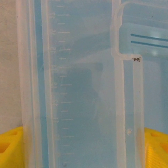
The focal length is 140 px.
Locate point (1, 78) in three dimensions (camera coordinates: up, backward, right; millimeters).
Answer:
(7, -181, -109)

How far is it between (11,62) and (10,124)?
8.3 centimetres

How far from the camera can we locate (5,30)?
0.181 metres

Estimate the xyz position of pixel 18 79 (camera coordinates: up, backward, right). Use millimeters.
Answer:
(6, -185, -89)

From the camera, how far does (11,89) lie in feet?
0.603

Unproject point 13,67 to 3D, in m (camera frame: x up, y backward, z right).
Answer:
(0.022, -0.184, -0.095)

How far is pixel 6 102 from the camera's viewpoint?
0.601 feet

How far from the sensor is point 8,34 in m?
0.182

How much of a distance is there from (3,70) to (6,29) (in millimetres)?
54

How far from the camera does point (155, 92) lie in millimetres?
309

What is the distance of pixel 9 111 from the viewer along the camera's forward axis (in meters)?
0.185

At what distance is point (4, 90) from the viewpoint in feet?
0.598

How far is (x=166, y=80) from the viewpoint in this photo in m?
0.314

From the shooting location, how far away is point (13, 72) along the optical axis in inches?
7.24
